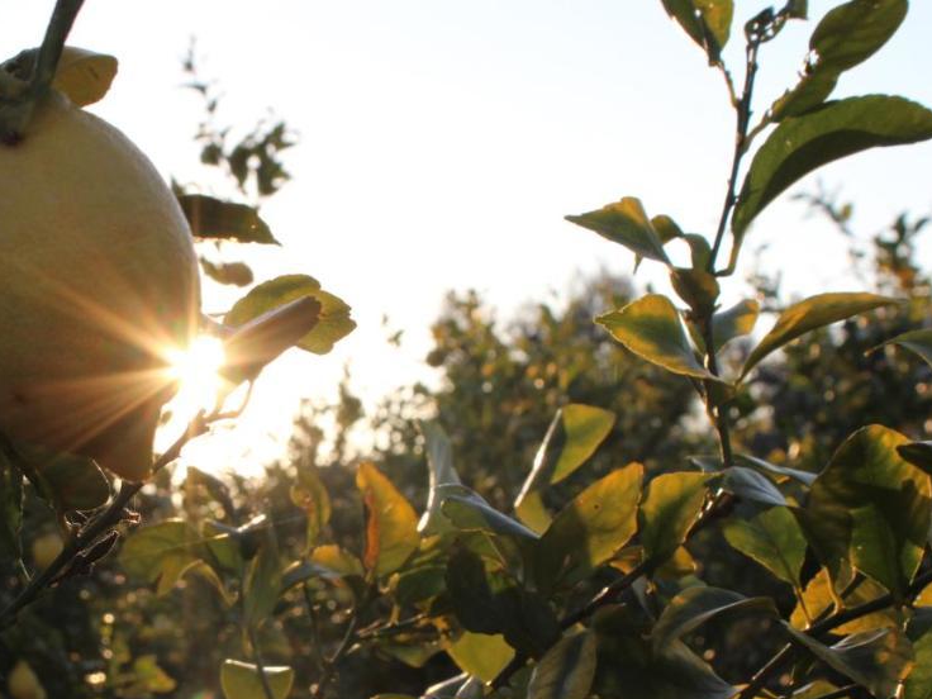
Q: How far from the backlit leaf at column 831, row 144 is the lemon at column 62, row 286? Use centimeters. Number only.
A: 30.9
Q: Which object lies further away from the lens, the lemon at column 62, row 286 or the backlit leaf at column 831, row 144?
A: backlit leaf
